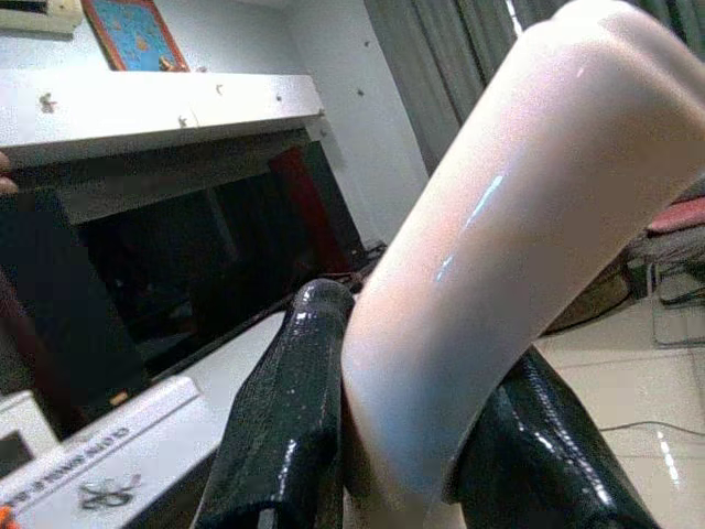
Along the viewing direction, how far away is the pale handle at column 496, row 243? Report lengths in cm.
about 5.7 cm
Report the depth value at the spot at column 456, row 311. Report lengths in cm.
about 5.8 cm
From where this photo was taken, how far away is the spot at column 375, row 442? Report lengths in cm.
about 6.3 cm
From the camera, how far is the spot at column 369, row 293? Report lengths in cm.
about 6.8 cm
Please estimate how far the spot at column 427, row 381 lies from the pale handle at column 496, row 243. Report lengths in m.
about 0.021 m
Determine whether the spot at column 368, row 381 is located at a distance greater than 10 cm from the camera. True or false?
false
